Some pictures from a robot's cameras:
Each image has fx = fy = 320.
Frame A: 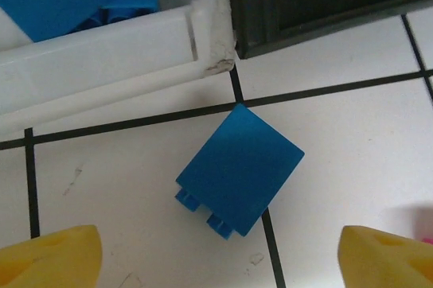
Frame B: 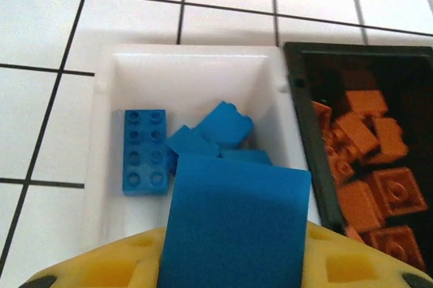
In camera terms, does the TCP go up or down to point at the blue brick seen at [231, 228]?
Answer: up
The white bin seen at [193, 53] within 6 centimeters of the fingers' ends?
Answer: no
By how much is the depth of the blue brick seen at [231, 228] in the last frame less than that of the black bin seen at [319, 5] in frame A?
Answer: 5.5 centimeters
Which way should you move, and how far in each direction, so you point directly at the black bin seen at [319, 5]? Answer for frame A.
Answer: 3.9 centimeters to the right, then 6.0 centimeters up
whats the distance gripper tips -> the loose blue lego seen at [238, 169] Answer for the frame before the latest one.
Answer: 2.9 centimeters
